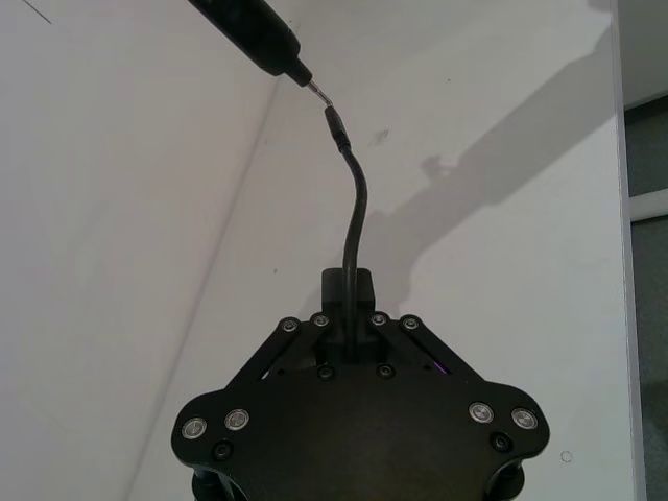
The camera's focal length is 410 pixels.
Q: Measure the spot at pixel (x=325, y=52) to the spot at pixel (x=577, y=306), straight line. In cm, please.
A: About 54.5 cm, straight-line.
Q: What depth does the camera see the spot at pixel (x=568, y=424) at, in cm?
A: That's 21.4 cm.
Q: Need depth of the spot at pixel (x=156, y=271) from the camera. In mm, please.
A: 517 mm, roughly.
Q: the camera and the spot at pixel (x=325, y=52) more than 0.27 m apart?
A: yes
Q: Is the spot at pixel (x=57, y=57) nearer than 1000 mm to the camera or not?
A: yes
